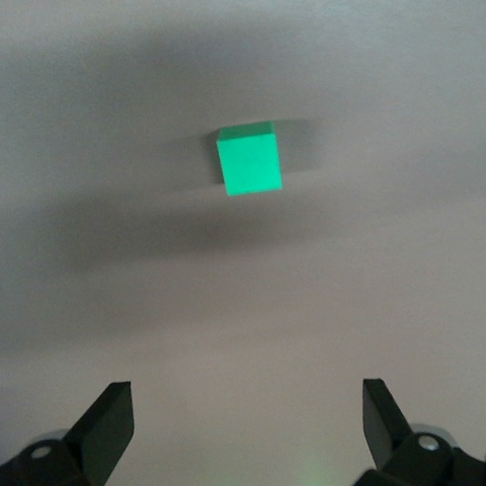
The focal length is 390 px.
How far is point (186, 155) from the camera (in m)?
0.27
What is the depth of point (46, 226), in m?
0.29
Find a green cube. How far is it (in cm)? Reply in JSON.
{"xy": [247, 149], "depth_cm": 23.4}
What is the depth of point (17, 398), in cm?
38.1
